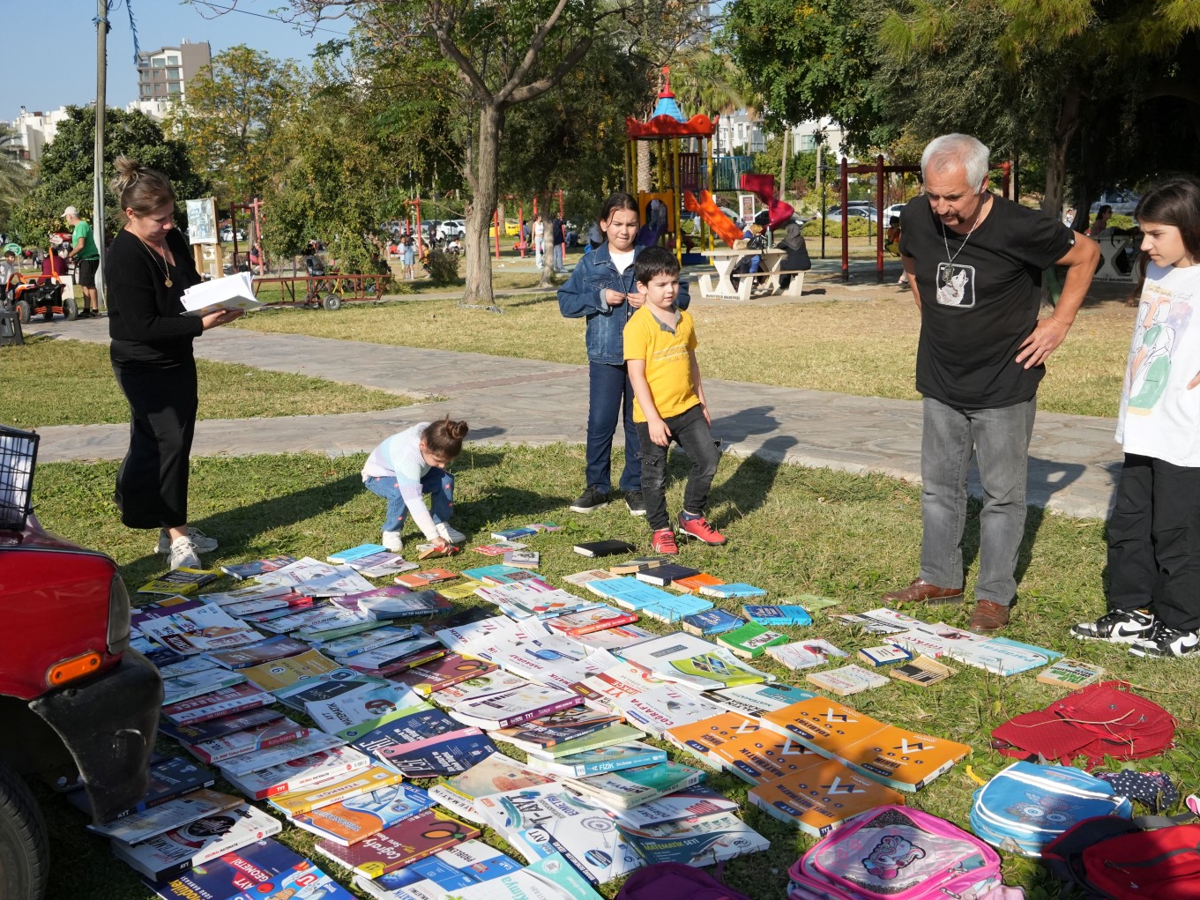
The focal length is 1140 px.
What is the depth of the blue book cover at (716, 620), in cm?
498.4
